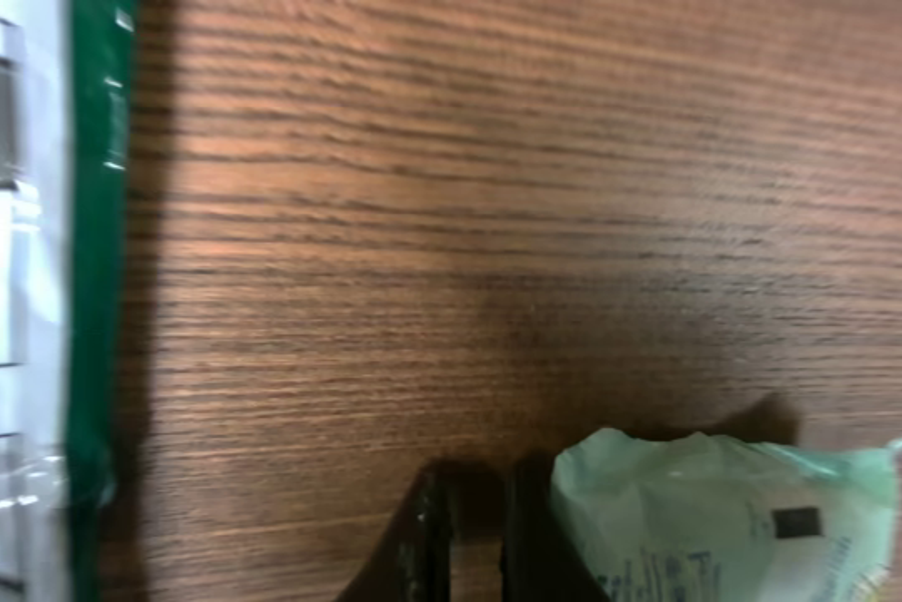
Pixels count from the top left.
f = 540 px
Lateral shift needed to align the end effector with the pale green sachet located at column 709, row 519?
0.040 m right.
